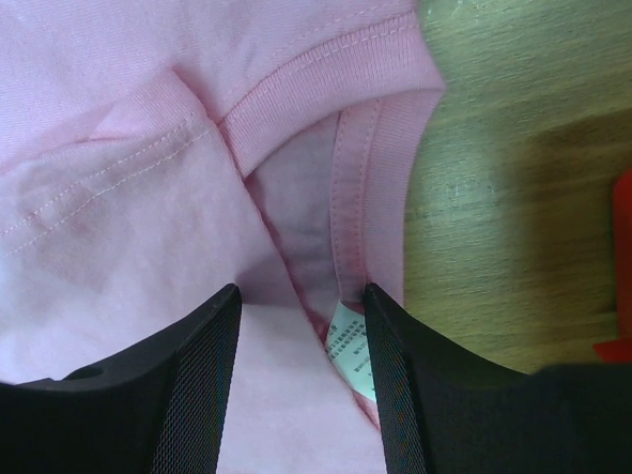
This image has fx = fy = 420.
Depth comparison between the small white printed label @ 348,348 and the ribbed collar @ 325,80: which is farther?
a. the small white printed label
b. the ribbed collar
a
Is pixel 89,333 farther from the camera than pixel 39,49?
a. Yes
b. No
a
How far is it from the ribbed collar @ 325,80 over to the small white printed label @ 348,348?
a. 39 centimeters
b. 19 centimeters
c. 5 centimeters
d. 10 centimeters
d
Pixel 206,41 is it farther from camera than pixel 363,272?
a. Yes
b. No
b
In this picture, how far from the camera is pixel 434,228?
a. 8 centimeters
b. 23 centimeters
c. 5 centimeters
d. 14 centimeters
d
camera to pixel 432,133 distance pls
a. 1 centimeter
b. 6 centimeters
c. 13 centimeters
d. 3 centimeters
c
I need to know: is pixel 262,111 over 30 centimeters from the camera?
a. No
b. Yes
a
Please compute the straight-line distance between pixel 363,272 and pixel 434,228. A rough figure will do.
3 centimeters
